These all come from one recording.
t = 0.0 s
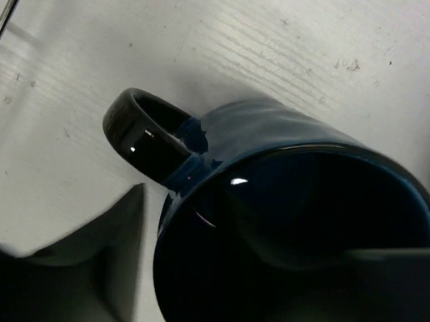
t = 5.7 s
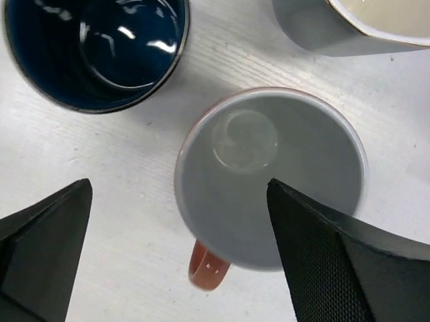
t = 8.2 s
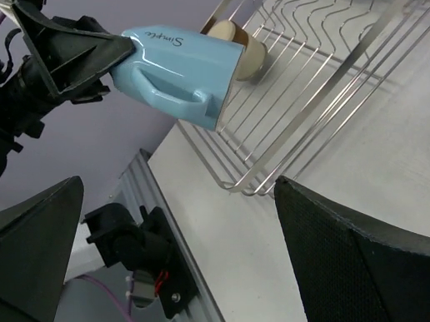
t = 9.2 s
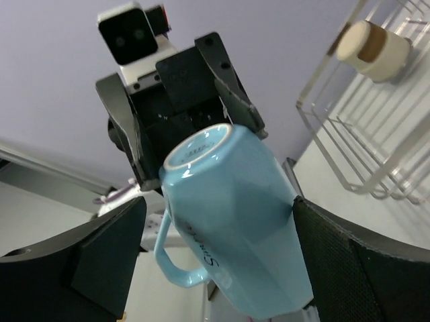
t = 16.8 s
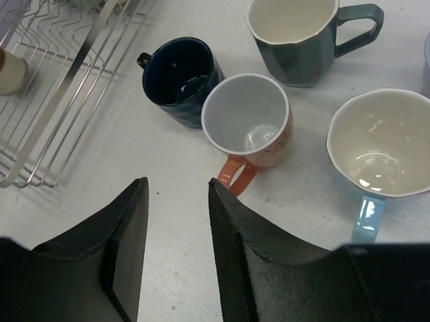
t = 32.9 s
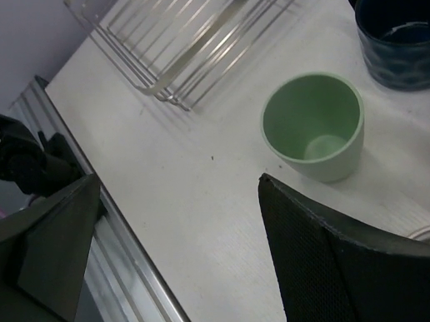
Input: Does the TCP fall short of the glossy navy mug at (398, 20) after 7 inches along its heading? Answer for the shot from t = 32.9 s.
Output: Yes.
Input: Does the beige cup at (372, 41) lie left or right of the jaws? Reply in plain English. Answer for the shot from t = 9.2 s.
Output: Confirmed: right.
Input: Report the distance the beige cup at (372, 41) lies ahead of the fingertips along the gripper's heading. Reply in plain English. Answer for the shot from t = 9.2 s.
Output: 12.3 inches along the approach axis.
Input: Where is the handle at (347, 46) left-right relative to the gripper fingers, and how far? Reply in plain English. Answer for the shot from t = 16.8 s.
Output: 6.8 inches right to line up with the handle at (347, 46).
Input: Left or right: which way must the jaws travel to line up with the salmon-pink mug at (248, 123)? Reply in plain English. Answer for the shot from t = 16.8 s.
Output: Right!
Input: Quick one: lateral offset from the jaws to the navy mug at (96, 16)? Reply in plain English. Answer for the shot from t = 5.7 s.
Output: 2.2 inches left or so.
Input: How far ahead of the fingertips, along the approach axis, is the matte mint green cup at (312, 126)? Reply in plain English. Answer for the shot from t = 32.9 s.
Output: The matte mint green cup at (312, 126) is 5.5 inches ahead.
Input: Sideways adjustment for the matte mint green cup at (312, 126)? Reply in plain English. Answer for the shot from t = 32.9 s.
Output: 5.3 inches right, roughly.
